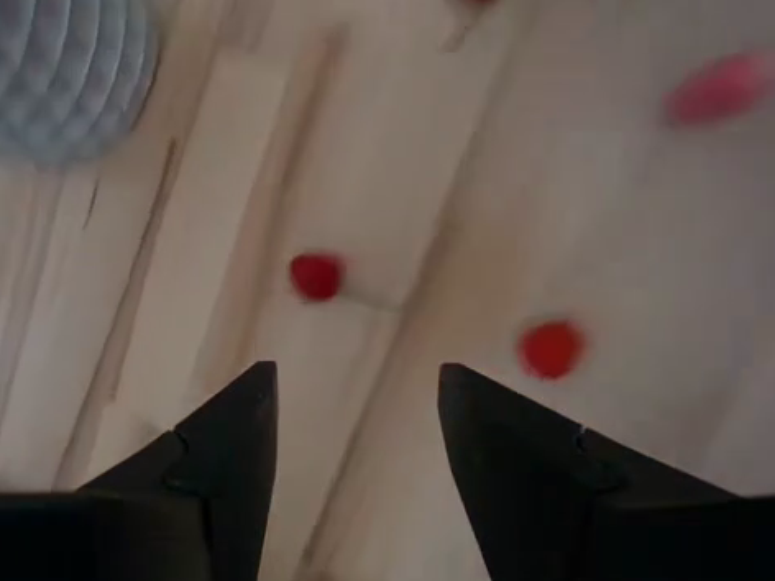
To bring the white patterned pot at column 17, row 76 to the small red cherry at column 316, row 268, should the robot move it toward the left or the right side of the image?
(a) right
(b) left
a
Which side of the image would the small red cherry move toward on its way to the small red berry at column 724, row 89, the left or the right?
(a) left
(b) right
b
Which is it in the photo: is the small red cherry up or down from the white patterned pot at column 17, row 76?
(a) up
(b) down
b
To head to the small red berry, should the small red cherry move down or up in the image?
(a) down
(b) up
b
